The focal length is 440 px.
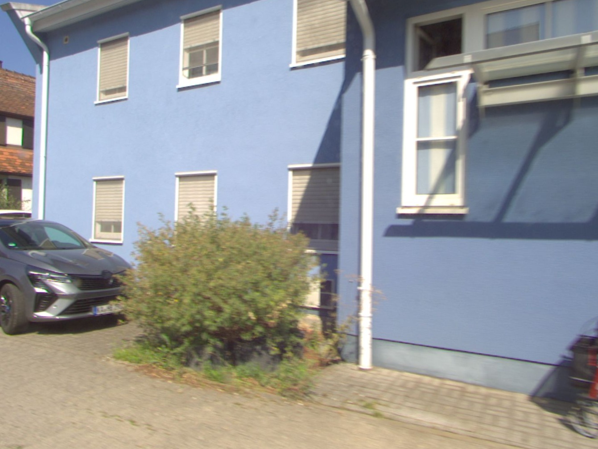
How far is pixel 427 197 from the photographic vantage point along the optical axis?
4406 mm

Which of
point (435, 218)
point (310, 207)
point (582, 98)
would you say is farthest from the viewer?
point (310, 207)

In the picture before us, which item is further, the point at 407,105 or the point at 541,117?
the point at 407,105

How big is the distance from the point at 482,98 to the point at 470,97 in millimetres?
188

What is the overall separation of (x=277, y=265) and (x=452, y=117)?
7.42 ft

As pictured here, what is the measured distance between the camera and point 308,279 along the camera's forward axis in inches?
171

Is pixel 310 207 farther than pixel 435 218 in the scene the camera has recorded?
Yes

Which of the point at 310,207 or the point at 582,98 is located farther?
the point at 310,207

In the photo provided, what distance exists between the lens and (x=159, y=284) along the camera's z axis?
4.10 meters

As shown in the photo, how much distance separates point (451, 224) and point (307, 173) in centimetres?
291

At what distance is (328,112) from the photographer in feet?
21.3

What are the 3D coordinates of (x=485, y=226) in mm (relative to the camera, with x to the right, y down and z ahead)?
(1711, 13, 4034)

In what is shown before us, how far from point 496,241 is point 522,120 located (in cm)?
106

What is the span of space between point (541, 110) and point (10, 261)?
6233 mm

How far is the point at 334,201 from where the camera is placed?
21.2 ft

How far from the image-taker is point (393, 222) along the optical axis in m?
4.44

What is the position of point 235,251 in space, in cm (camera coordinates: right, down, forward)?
(-62, 26, 428)

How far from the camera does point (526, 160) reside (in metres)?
3.89

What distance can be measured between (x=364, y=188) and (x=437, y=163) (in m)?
0.75

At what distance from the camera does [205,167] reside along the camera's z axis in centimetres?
759

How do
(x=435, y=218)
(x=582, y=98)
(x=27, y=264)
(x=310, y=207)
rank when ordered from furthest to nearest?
(x=310, y=207)
(x=27, y=264)
(x=435, y=218)
(x=582, y=98)

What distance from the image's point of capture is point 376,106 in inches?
178

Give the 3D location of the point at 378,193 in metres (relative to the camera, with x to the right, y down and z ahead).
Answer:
(0.82, -0.30, 4.52)
